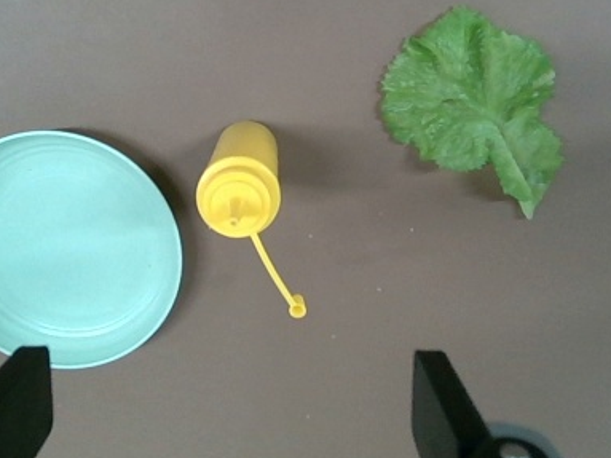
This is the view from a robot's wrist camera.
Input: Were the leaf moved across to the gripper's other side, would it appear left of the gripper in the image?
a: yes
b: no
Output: a
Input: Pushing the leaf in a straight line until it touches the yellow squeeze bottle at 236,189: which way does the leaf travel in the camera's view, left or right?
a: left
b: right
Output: a
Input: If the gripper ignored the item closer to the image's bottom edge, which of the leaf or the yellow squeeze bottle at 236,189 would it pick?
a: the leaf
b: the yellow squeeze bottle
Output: a
